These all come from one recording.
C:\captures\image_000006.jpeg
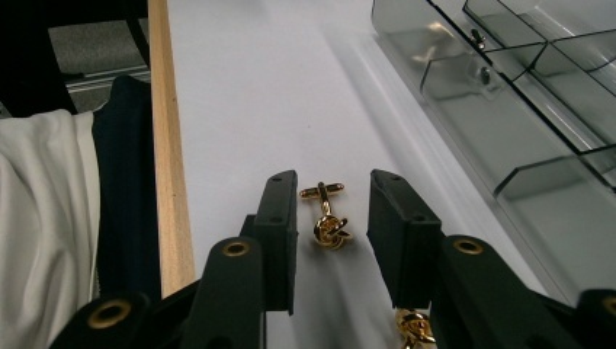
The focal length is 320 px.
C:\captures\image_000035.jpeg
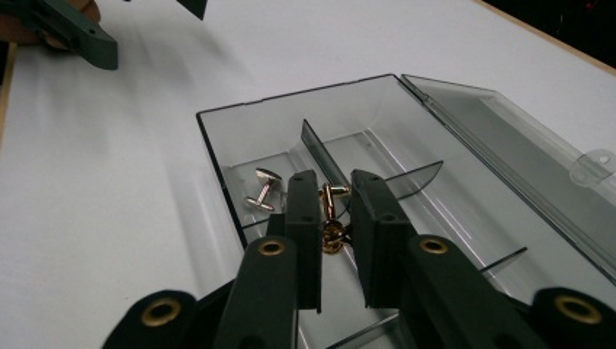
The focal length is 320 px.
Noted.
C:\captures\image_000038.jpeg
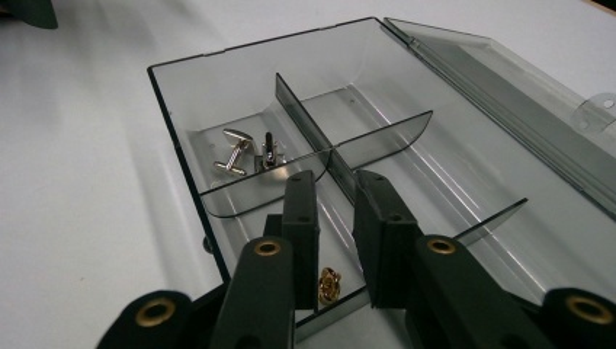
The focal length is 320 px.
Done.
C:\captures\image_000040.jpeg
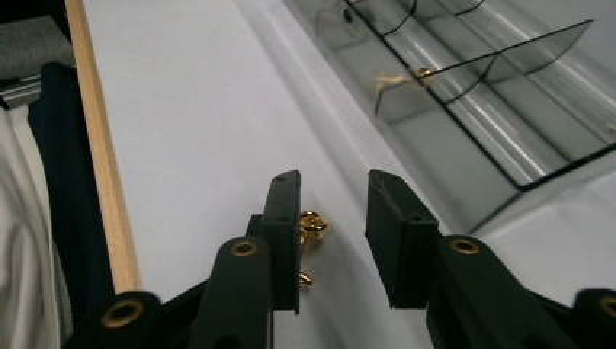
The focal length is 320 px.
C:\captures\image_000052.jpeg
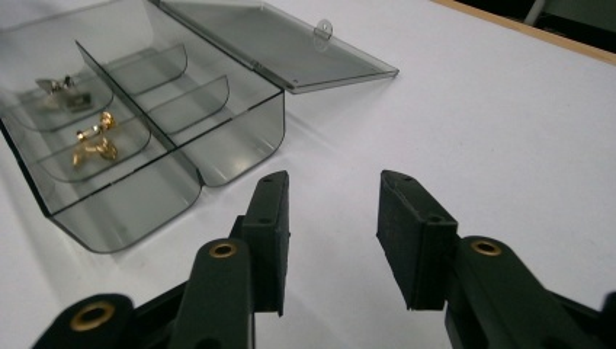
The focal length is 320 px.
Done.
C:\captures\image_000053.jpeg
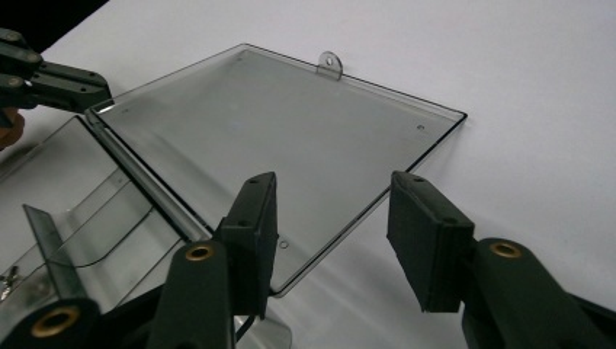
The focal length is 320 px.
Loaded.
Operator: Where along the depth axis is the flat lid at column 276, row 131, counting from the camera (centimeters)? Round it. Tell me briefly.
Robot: Roughly 19 centimetres.
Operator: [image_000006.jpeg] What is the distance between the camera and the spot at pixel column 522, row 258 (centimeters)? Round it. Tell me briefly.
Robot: That's 11 centimetres.
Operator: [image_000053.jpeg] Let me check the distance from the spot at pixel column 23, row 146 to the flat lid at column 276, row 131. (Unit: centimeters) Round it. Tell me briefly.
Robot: About 26 centimetres.
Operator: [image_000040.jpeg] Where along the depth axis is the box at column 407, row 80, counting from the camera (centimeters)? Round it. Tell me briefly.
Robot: 11 centimetres, roughly.
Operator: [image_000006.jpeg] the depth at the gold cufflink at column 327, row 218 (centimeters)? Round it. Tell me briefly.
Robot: Roughly 10 centimetres from the viewpoint.
